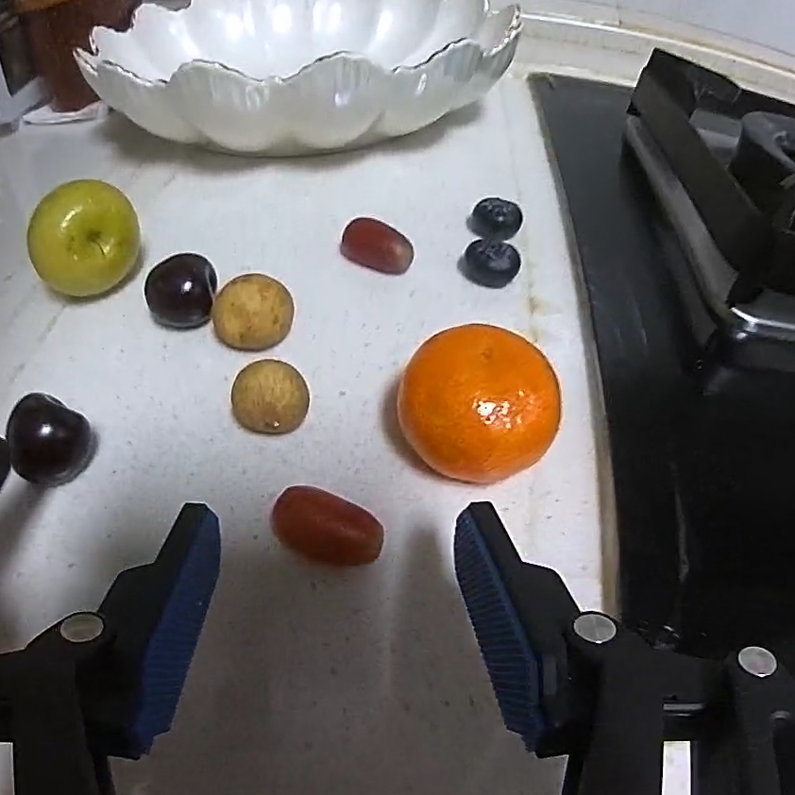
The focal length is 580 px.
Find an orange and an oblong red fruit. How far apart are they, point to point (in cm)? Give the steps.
Orange: pixel (478, 397), depth ≈ 14.1 cm
Oblong red fruit: pixel (315, 525), depth ≈ 14.0 cm
Gap in the image plane ≈ 5.1 cm
Depth gap = 14.1 - 14.0 = 0.1 cm
Total distance = sqrt(gap in the image plane^2 + depth gap^2) = sqrt(5.1^2 + 0.1^2) = 5.1 cm
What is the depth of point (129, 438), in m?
0.177
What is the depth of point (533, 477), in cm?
15.9
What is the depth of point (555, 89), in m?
0.373
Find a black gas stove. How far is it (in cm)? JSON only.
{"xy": [787, 516], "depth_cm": 13.3}
